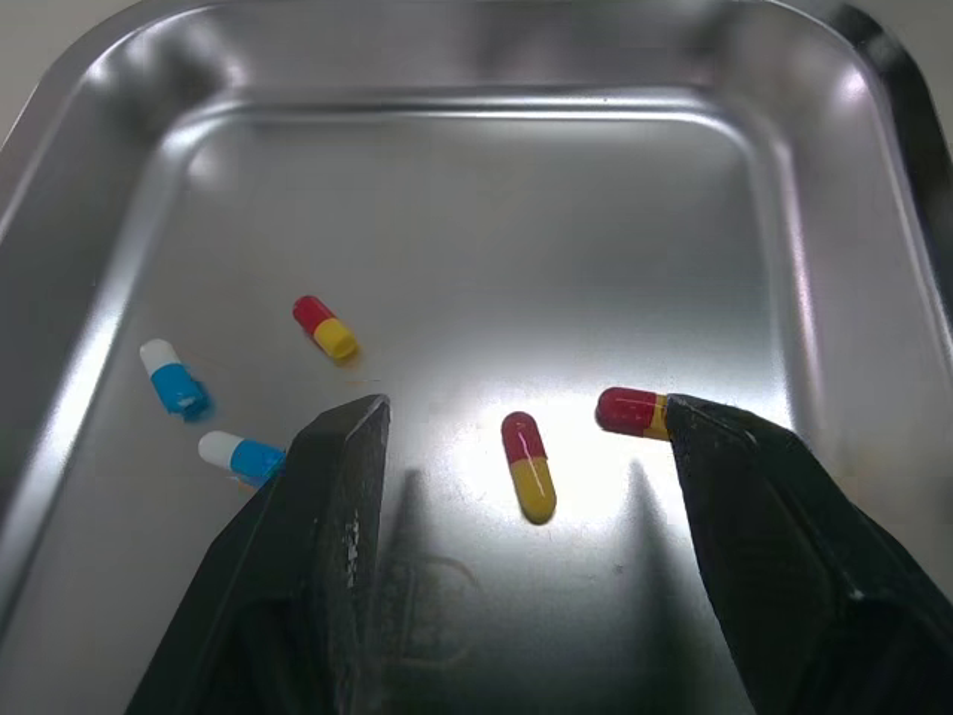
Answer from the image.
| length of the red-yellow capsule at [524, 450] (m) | 0.023 |
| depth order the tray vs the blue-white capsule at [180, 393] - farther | tray |
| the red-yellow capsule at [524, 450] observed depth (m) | 0.119 |
